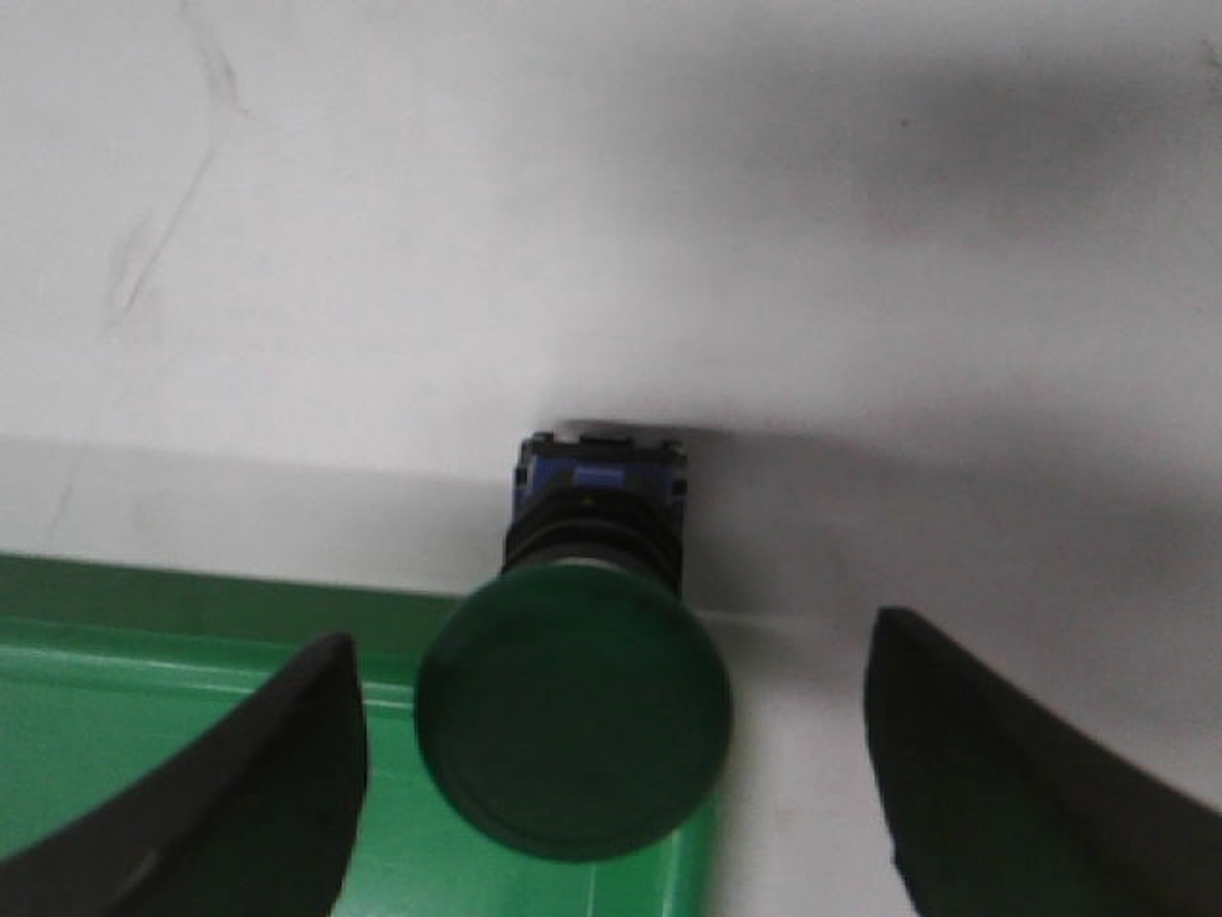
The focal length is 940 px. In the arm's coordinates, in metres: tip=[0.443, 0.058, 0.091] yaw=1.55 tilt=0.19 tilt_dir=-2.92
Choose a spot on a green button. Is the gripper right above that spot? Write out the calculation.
Green button: pixel (575, 688)
Going straight down, the gripper lands at: (629, 694)
Offset right in the image ≈ -0.006 m
Offset up in the image ≈ 0.002 m
Image right, in the arm's axes = (cos(yaw), sin(yaw)) = (cos(1.55), sin(1.55)) = (0.021, 1.000)
Image up, in the arm's axes = (-sin(yaw), cos(yaw)) = (-1.000, 0.021)
Move = offset right × image right + offset up × image up = -0.006 × (0.021, 1.000) + 0.002 × (-1.000, 0.021) = (-0.002, -0.006) m
Target = tip + move = (0.443, 0.058) + (-0.002, -0.006) = (0.441, 0.052) m
Distance to move = √((-0.002)² + (-0.006)²) = 0.006 m
Lined up (within 0.02 m)? 0.006 < 0.02, so yes
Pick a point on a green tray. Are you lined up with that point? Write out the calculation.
Green tray: pixel (125, 660)
Going straight down, the gripper lands at: (629, 694)
Offset right in the image ≈ -0.090 m
Offset up in the image ≈ -0.014 m (measured parallel to the ground, though from here the point appears above the landing spot)
Image right, in the arm's axes = (cos(yaw), sin(yaw)) = (cos(1.55), sin(1.55)) = (0.021, 1.000)
Image up, in the arm's axes = (-sin(yaw), cos(yaw)) = (-1.000, 0.021)
Move = offset right × image right + offset up × image up = -0.090 × (0.021, 1.000) + (-0.014) × (-1.000, 0.021) = (0.012, -0.090) m
Target = tip + move = (0.443, 0.058) + (0.012, -0.090) = (0.455, -0.032) m
Distance to move = √(0.012² + (-0.090)²) = 0.091 m
Lined up (within 0.02 m)? 0.091 ≥ 0.02, so no
